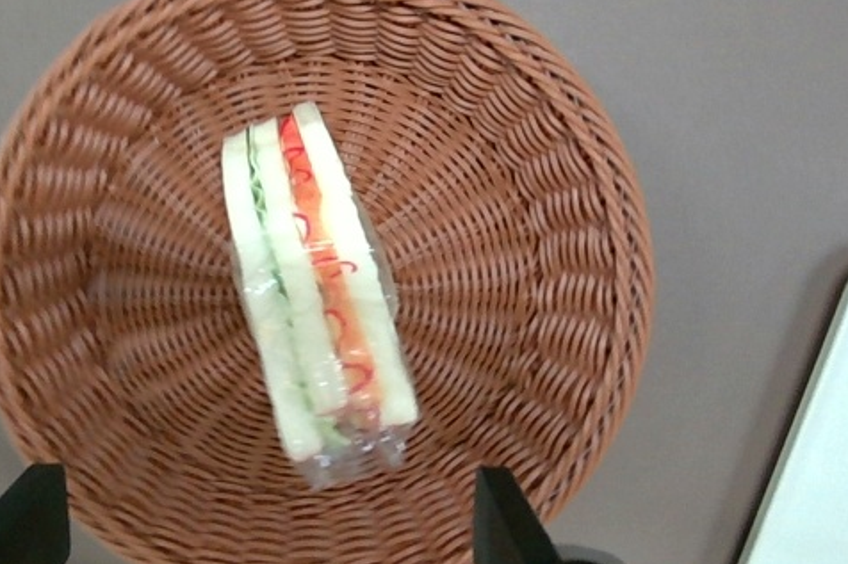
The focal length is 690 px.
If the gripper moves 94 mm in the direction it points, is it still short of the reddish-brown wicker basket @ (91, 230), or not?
Yes
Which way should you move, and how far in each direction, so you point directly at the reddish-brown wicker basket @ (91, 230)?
100 mm left / 36 mm up
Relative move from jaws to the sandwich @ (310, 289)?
7 mm right / 27 mm up / 88 mm forward
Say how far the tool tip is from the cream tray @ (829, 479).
~352 mm
